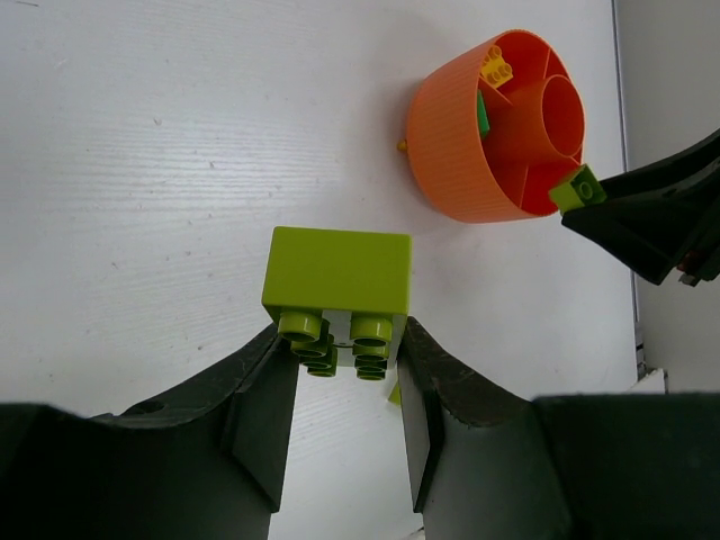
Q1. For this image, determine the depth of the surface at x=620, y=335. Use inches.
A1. Depth: 25.5 in.

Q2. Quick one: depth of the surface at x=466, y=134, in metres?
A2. Around 0.317 m.

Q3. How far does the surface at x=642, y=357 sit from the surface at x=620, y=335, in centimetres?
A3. Roughly 12.6 cm in a straight line.

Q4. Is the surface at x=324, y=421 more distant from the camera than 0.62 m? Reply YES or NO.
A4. NO.

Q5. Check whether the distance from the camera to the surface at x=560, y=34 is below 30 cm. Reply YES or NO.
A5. NO.

